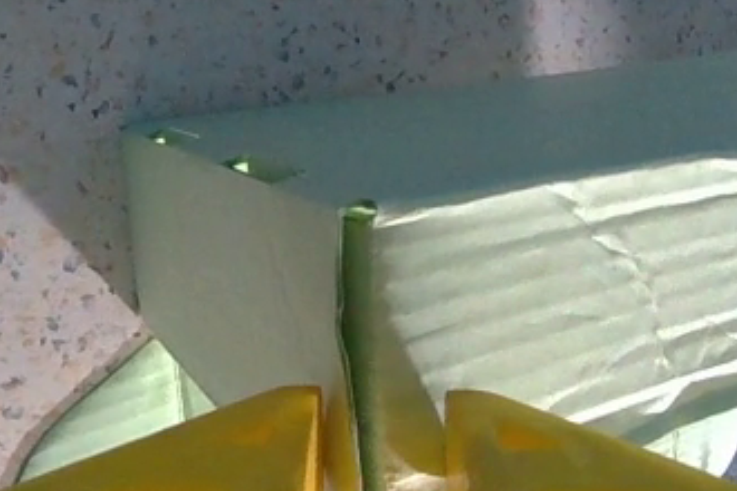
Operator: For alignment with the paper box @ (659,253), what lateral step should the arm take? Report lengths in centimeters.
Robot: Looks like 3.8 centimeters right.
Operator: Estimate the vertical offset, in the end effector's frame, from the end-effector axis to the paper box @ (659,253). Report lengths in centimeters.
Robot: Moving 0.3 centimeters up aligns it.
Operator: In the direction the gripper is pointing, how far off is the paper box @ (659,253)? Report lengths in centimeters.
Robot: Still 2.9 centimeters.
